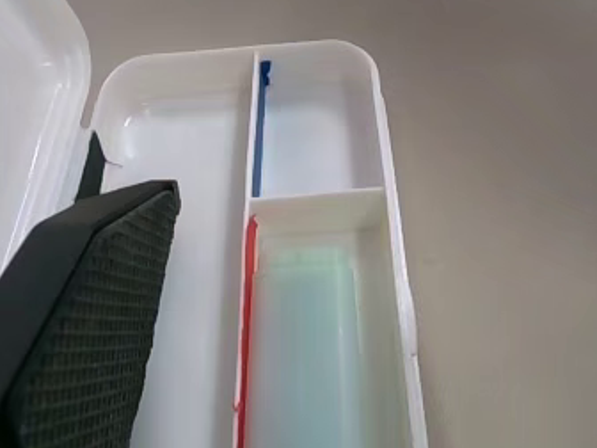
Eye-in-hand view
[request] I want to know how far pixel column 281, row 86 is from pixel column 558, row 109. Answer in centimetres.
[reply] Somewhere around 7.8 centimetres.
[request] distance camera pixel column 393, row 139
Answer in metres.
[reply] Looks like 0.185 metres.
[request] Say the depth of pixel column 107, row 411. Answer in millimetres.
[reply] Somewhere near 77 millimetres.
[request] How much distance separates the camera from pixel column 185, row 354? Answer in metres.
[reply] Looks like 0.157 metres.
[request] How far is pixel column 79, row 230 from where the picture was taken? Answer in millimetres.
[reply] The depth is 77 millimetres.
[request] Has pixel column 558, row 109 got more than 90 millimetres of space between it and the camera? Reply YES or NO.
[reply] YES.
